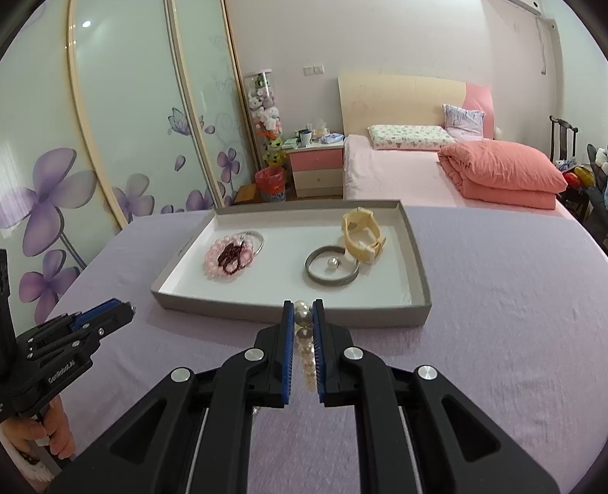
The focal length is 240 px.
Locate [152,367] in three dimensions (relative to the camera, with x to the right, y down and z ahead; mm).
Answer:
(-172, 137, 206)

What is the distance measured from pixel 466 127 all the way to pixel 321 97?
4.277 feet

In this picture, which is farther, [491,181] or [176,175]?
[176,175]

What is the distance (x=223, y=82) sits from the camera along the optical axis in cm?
155.1

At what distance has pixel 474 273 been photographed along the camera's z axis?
248 mm

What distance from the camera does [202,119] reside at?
1.362 meters

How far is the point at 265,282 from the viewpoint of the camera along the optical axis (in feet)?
0.962

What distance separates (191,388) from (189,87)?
165.7cm

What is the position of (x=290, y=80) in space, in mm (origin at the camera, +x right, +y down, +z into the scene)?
(-123, -1475, 1759)

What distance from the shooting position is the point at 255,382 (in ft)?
0.227

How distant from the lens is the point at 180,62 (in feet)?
3.298

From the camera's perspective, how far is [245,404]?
2.28 inches

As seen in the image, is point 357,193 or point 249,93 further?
point 249,93

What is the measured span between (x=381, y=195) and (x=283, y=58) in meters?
1.623

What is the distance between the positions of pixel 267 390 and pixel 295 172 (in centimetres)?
202.0

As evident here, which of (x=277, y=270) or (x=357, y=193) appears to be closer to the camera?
(x=277, y=270)

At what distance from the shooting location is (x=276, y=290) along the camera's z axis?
282mm
